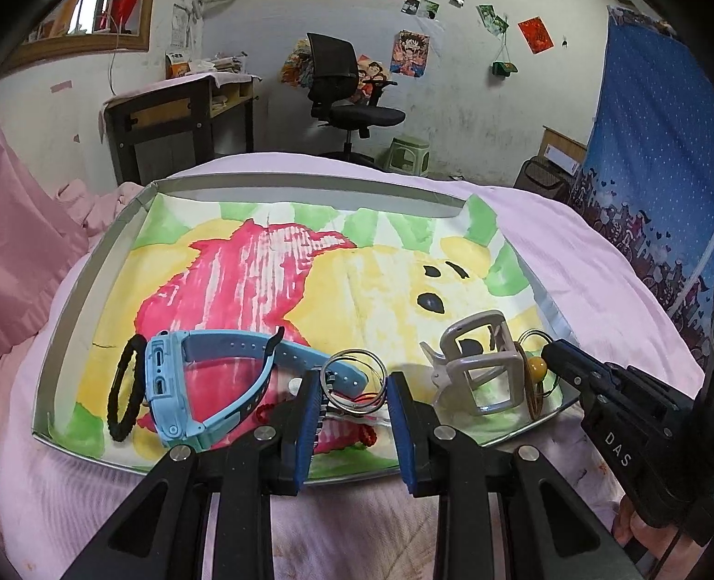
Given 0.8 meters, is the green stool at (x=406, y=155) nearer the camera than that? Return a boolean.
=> false
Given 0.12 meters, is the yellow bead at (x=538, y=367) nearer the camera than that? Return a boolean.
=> false
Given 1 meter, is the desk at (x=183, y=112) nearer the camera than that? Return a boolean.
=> true
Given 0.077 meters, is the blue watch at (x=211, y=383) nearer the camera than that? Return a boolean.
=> false
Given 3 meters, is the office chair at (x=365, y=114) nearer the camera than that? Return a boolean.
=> true
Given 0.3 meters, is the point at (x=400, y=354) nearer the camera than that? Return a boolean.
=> true
